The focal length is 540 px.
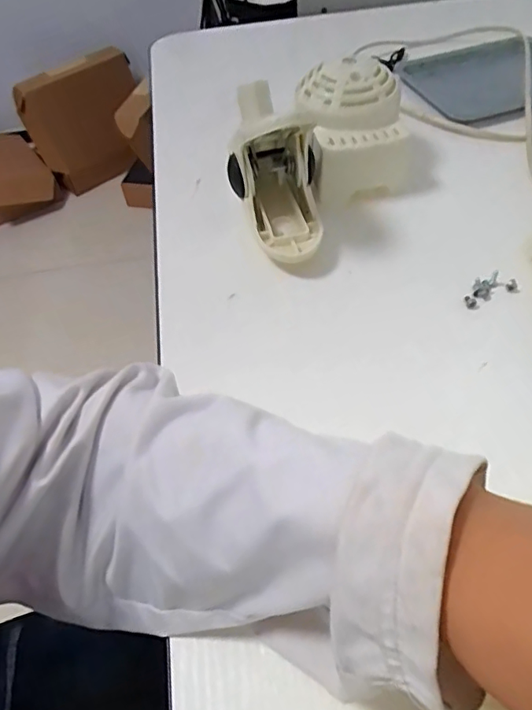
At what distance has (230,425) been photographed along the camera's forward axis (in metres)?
0.221

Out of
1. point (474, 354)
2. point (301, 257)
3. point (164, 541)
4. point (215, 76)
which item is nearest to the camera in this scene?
point (164, 541)

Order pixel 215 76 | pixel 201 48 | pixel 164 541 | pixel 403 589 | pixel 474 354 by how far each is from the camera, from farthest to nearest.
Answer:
pixel 215 76, pixel 201 48, pixel 474 354, pixel 164 541, pixel 403 589

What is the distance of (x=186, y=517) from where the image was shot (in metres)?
0.207

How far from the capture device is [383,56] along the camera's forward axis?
22.93 inches

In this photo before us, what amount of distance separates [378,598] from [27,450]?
0.159m

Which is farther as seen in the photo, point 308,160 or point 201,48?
point 201,48

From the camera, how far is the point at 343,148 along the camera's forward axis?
0.408m

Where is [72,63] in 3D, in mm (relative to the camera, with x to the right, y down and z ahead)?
(-514, -776, 1430)

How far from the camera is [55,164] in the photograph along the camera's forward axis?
1741mm

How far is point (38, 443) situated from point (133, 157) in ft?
4.925

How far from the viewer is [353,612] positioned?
166 mm

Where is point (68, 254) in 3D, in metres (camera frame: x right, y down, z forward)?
(-0.565, -0.287, 1.535)

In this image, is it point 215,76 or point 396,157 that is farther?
point 215,76

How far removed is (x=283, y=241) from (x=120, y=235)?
128.2 cm

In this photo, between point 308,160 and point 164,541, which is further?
point 308,160

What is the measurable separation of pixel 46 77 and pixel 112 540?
1531mm

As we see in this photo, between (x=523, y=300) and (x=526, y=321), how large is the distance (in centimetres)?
2.0

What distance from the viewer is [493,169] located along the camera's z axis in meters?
0.439

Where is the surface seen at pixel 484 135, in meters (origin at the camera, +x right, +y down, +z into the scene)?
(0.197, -0.197, 0.484)

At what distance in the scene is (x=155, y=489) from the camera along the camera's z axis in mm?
215

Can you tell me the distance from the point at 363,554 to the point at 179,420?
101 millimetres

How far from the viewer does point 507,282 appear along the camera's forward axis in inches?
14.42
